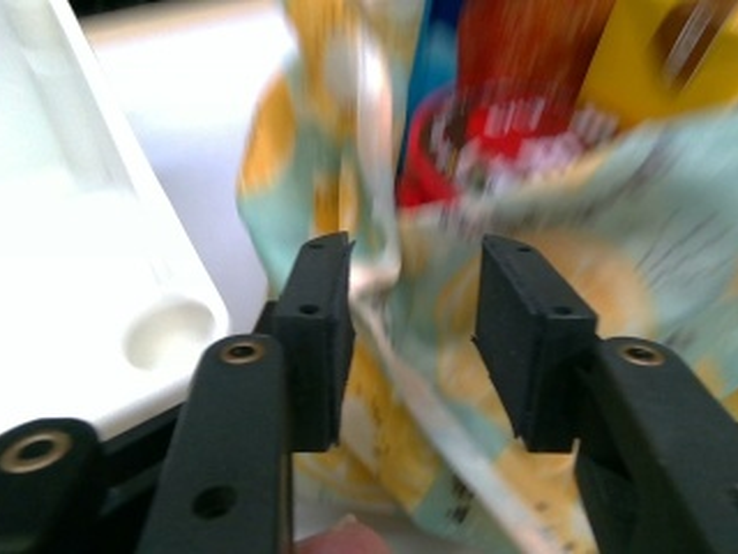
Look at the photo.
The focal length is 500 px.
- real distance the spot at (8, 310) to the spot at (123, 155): 10.8 centimeters.
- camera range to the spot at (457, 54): 14.5 centimeters.
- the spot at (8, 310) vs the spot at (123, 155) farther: The spot at (8, 310).
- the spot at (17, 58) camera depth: 19.5 centimeters.
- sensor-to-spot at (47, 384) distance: 16.5 centimeters.
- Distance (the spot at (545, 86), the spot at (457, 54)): 3.1 centimeters.
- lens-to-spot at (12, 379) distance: 16.6 centimeters.
